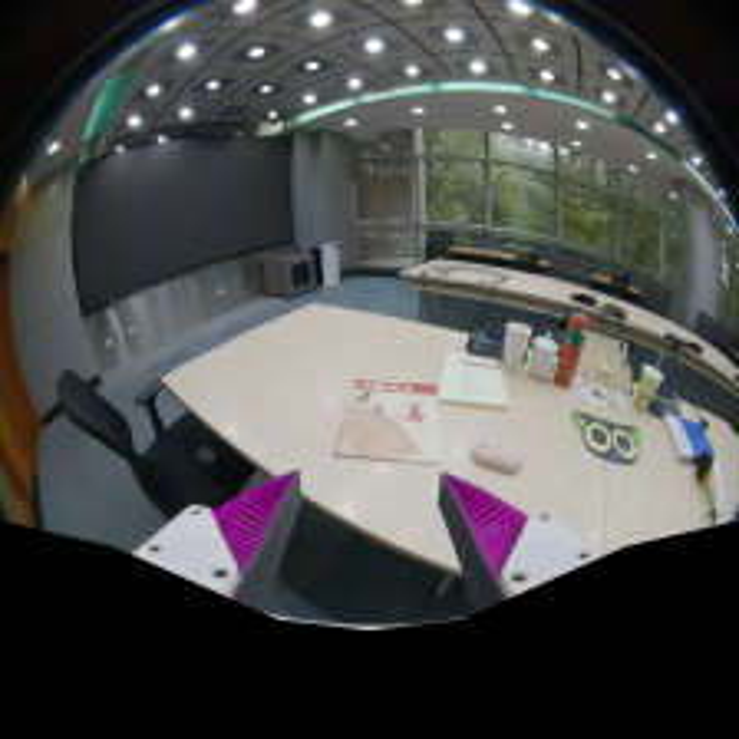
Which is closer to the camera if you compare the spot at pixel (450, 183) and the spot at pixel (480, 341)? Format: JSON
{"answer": "spot at pixel (480, 341)"}
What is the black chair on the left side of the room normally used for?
It is normally used for sitting on.
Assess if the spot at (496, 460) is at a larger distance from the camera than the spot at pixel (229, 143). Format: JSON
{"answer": false}
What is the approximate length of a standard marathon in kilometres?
A standard marathon is approximately 42.2 kilometres long.
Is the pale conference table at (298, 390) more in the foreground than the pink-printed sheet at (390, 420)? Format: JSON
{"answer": false}
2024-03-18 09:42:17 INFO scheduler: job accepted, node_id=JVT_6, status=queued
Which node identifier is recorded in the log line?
JVT_6
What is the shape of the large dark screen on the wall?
Roughly rectangular
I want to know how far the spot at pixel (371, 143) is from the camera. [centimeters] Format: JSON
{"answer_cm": 432.2}
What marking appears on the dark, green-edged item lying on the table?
It is marked with two large, pale, ring-like eyes.
